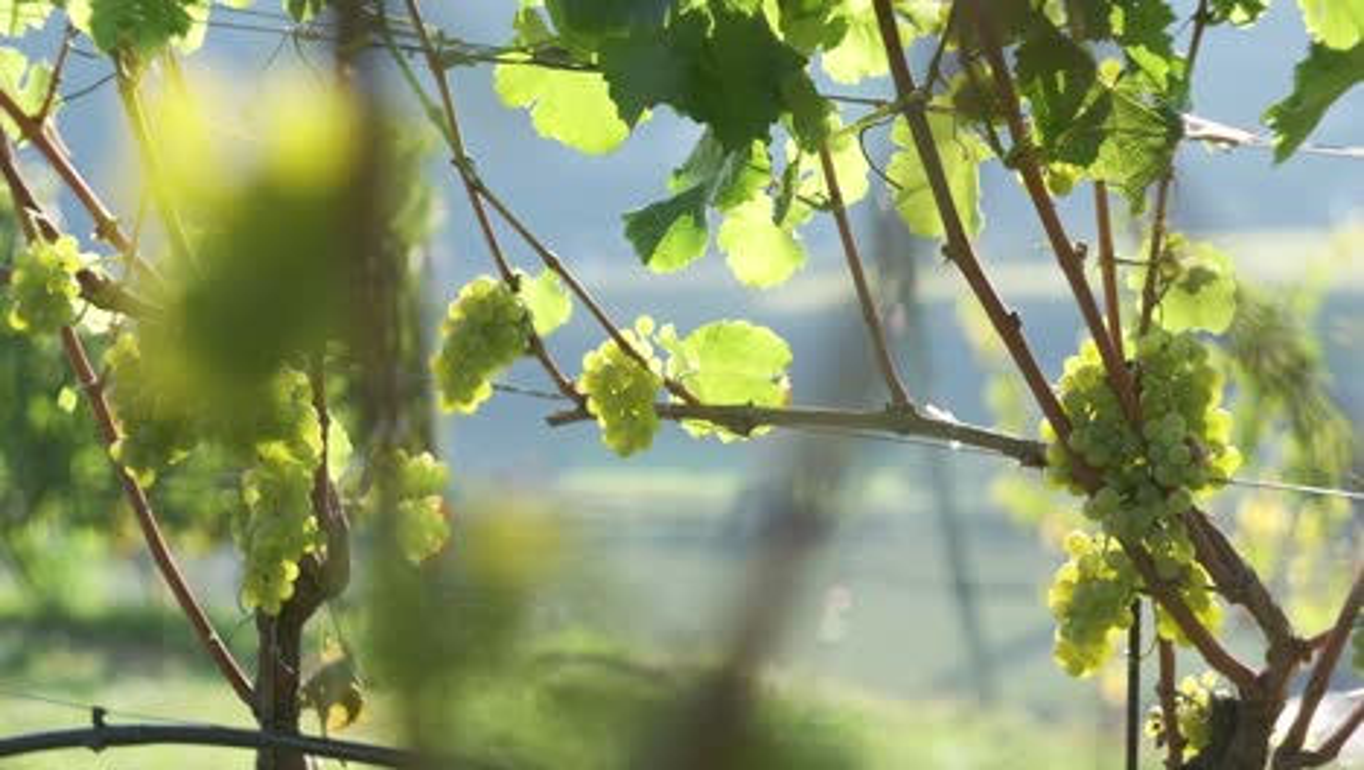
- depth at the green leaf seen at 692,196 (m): 2.191
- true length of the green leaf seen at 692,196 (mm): 113
